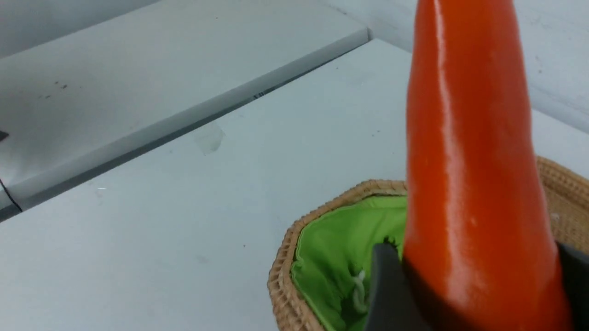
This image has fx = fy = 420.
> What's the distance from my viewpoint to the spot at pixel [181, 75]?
82.8 centimeters
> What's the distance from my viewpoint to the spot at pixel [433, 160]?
9.6 centimeters
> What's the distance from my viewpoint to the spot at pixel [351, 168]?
58.6 centimeters
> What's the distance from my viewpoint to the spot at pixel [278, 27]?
92.8 centimeters
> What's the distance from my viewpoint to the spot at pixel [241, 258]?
50.0 centimeters
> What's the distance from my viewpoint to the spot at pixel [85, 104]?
79.4 centimeters
